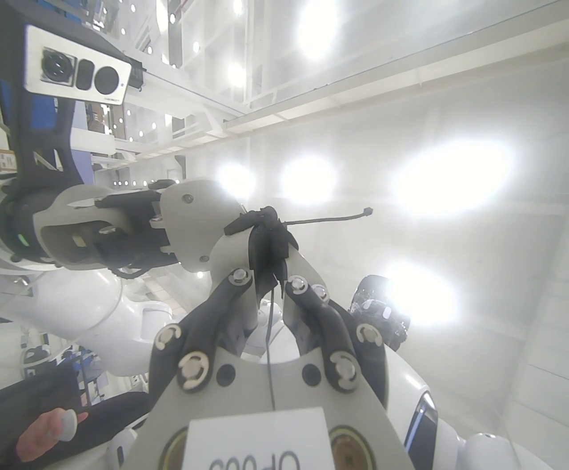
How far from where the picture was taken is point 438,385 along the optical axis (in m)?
3.88

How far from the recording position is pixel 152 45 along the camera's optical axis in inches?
180.26

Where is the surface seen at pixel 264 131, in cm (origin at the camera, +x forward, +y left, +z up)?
(488.5, 21.9, 252.1)

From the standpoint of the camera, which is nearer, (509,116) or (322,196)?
(509,116)

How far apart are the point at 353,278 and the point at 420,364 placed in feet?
6.97

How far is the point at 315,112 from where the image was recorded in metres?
4.16

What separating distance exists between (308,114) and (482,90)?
8.782 ft

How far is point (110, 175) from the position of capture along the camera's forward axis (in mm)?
6784

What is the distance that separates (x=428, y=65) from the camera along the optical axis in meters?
2.71

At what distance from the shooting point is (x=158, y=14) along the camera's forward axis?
168.97 inches

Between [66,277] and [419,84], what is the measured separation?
4505 mm

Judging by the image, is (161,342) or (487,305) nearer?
(161,342)

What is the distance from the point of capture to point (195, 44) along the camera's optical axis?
15.569 feet

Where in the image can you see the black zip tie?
(330, 220)

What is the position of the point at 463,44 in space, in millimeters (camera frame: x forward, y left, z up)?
(2464, -2366, 2343)

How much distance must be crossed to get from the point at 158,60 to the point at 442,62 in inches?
205.06

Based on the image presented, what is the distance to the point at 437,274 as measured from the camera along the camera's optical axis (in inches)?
145.64
